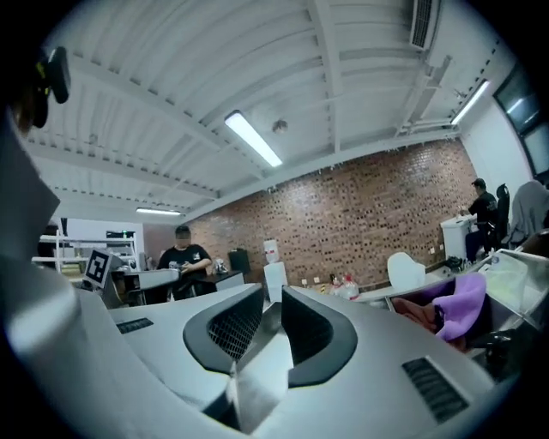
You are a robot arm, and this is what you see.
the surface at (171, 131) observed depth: 1.46m
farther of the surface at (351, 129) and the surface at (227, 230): the surface at (227, 230)
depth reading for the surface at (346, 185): 2.44m
